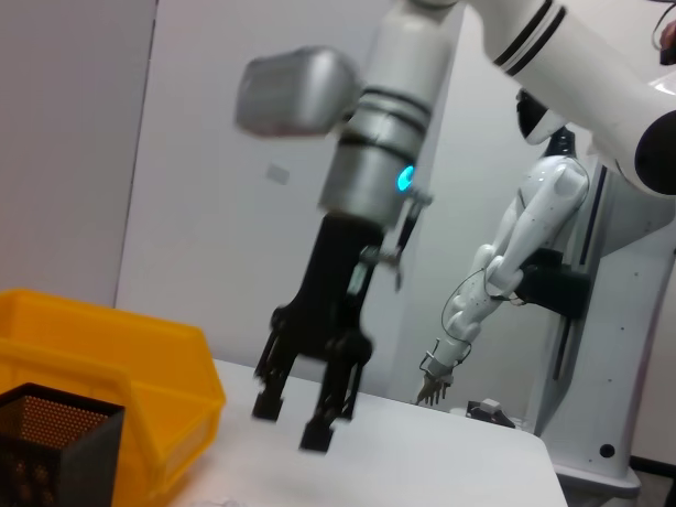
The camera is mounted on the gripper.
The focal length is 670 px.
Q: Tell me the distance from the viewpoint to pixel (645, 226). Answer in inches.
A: 80.1 inches
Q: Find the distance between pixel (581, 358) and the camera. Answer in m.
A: 2.113 meters
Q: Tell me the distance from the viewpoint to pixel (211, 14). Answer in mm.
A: 891 millimeters
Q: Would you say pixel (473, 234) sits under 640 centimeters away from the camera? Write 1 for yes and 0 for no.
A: 1
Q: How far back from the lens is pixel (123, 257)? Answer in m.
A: 0.943 meters
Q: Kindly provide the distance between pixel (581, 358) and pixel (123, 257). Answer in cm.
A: 161.3 centimeters
